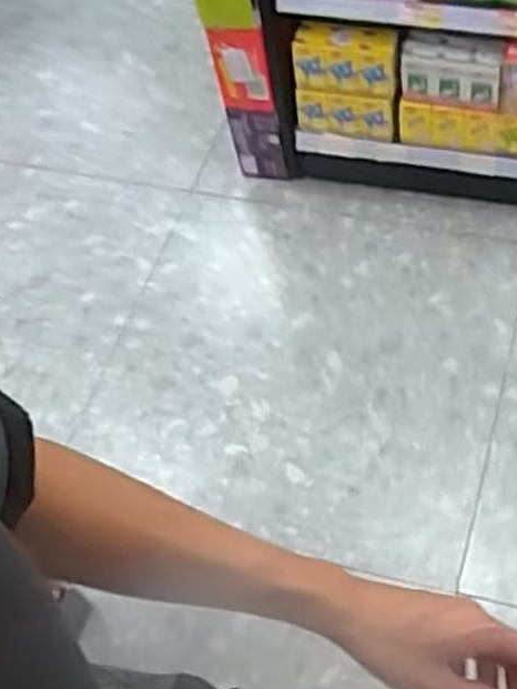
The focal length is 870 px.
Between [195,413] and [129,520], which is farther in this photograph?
[195,413]

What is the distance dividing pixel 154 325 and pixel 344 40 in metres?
0.684

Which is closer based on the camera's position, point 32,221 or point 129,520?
point 129,520

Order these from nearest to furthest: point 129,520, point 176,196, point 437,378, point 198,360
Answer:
1. point 129,520
2. point 437,378
3. point 198,360
4. point 176,196

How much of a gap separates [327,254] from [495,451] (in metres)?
0.594

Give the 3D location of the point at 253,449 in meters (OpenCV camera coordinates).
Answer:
(-0.007, 0.198, 1.628)

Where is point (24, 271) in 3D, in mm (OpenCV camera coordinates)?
(-499, -155, 2001)

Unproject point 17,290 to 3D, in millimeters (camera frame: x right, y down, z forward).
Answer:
(-511, -112, 1981)

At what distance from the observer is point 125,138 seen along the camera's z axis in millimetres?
2168

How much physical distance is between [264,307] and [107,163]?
0.571 metres

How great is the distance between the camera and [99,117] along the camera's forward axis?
2194 millimetres

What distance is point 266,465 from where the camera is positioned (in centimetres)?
161.1

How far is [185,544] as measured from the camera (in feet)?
1.652

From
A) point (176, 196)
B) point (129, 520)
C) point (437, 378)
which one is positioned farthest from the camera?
point (176, 196)

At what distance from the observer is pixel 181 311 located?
186.4cm

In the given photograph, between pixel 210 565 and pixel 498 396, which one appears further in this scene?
pixel 498 396

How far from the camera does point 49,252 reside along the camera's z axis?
199.6cm

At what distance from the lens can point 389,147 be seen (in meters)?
1.800

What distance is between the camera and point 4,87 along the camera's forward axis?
7.608 ft

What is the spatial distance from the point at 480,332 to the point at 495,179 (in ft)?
1.115

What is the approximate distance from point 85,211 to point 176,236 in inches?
8.52

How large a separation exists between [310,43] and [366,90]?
5.40 inches

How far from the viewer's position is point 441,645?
19.79 inches
